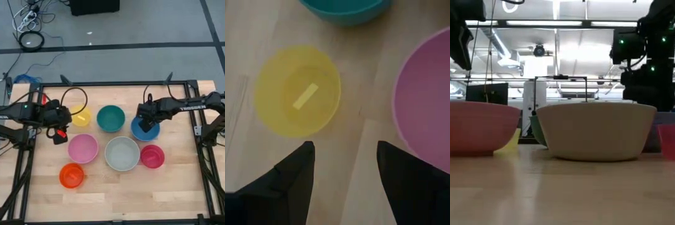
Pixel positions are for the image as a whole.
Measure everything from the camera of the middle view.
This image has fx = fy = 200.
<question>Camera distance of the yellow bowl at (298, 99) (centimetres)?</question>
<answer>30.2 cm.</answer>
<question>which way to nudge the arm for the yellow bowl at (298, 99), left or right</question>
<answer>Left.</answer>
